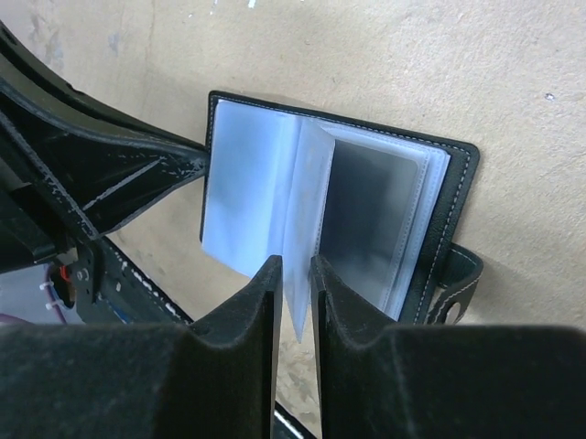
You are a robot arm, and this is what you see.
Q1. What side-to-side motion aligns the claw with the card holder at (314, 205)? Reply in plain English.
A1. The horizontal offset in the image from the tool tip to the card holder at (314, 205) is 0.8 cm to the right.

